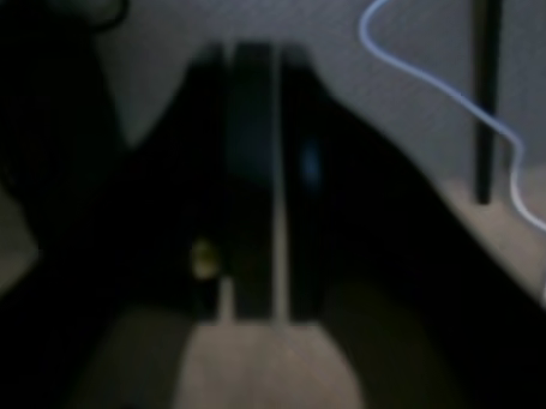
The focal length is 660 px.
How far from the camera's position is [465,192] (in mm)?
804

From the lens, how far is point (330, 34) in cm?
66.8

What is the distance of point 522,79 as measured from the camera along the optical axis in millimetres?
725

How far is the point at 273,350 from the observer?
87.0 centimetres

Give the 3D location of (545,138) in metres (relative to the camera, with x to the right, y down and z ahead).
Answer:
(0.322, -0.079, 0.774)

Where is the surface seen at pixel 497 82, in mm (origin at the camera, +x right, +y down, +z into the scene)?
(250, -137, 723)

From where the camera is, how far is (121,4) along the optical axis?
24.44 inches

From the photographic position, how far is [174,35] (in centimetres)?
64.5

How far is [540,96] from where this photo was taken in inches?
29.17

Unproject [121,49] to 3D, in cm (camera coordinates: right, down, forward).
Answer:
(-15.1, -15.5, 64.5)

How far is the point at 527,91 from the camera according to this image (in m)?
0.73

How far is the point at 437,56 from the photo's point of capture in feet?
2.29
